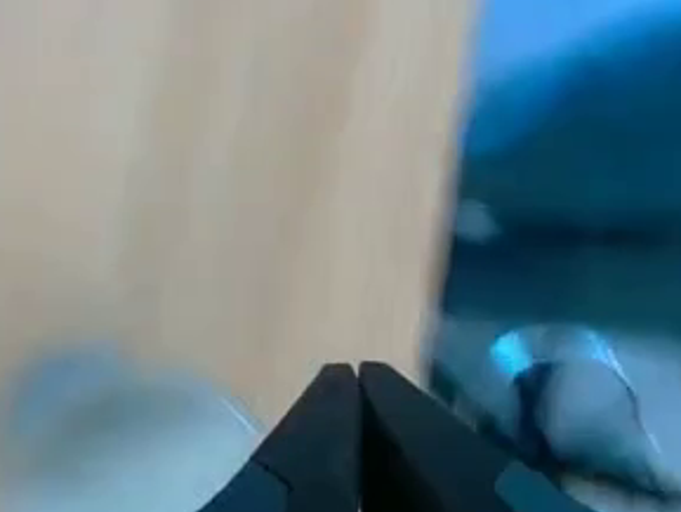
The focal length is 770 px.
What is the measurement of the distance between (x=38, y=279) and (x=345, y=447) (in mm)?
203

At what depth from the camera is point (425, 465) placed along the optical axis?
0.242ft

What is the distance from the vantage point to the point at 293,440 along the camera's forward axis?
3.10 inches

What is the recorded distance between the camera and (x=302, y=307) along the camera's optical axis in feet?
0.980

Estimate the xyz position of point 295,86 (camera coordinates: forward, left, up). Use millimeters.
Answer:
(301, 18, 67)

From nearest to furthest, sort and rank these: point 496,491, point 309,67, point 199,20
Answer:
point 496,491 → point 199,20 → point 309,67

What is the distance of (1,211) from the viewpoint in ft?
0.812

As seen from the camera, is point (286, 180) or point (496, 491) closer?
point (496, 491)

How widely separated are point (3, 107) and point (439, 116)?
176mm

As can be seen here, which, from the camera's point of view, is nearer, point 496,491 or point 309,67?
point 496,491

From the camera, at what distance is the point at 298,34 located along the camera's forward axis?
0.302 m

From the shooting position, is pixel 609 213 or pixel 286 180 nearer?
pixel 286 180

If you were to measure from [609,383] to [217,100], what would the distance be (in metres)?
1.357

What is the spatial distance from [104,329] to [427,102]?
0.539 feet

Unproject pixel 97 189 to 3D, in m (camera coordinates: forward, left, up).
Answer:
(0.263, 0.086, 0.023)

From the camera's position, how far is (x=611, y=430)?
1486 mm

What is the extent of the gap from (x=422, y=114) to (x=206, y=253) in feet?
0.372

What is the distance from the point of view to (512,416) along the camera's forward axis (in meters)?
1.440

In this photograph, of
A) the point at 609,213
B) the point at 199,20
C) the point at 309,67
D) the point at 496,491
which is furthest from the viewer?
the point at 609,213

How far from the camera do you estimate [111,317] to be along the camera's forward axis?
26.4cm

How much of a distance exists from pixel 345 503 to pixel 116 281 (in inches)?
8.44

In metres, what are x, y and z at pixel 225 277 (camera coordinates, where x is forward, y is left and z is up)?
(0.284, 0.044, -0.008)

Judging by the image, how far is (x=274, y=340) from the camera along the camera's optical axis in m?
0.292
